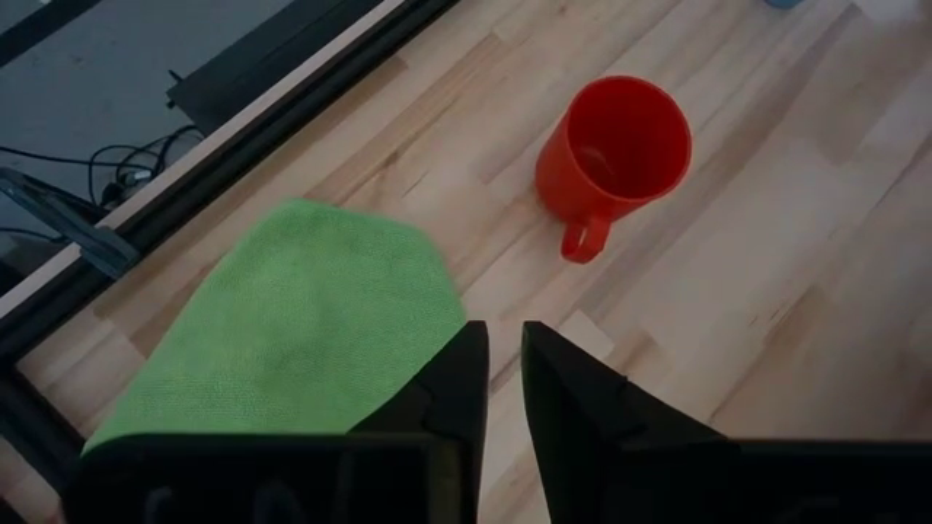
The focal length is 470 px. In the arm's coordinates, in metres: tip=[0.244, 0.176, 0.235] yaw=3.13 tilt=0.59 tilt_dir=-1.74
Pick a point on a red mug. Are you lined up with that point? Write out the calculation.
Red mug: at (613, 160)
Where the gripper would land: (449, 371)
Error right in the image ≈ 0.128 m
Error up in the image ≈ 0.163 m
Image right, in the arm's axes = (cos(yaw), sin(yaw)) = (cos(3.13), sin(3.13)) = (-1.000, 0.012)
Image up, in the arm's axes = (-sin(yaw), cos(yaw)) = (-0.012, -1.000)
Move = error right · image right + error up · image up = 0.128 · (-1.000, 0.012) + 0.163 · (-0.012, -1.000) = (-0.130, -0.161) m
New position = tip + move = (0.244, 0.176) + (-0.130, -0.161) = (0.114, 0.015) m
Length of the move = √((-0.130)² + (-0.161)²) = 0.207 m
Lined up (within 0.02 m)? 0.207 ≥ 0.02, so no
